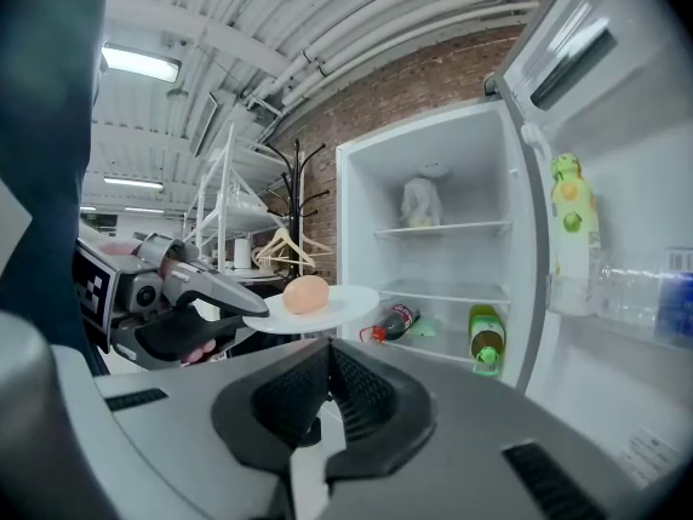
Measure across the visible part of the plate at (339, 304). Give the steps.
Actual size: about 13.0 cm
Edges: (246, 323), (379, 300)
Apparent size = sqrt((379 - 246)^2 + (323 - 300)^2) = 135 px
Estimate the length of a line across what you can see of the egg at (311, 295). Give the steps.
Actual size: about 5.1 cm
Edges: (281, 295), (328, 295)
Apparent size = 328 - 281 = 47 px
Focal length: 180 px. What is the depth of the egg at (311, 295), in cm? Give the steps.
Depth = focal length * actual size / apparent size = 180 * 5.1 / 47 = 19.5 cm
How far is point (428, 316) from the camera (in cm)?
72.7
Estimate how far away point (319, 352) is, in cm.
9.0
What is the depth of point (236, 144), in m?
1.039
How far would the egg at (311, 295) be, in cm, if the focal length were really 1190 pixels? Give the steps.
Depth = focal length * actual size / apparent size = 1190 * 5.1 / 47 = 129.1 cm
